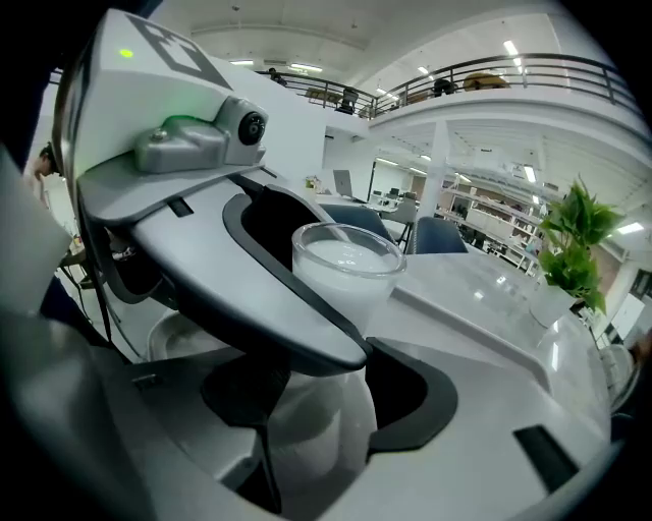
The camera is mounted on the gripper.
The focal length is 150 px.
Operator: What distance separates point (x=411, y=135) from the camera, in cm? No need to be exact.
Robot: Approximately 319 centimeters
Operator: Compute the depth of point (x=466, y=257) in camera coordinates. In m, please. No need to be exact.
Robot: Approximately 0.44 meters
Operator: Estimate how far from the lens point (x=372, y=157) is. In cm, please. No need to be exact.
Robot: Approximately 491 centimeters
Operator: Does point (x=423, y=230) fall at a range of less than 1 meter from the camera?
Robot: Yes
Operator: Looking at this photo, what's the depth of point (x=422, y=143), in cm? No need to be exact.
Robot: Approximately 352 centimeters
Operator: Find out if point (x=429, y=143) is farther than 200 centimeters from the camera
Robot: Yes
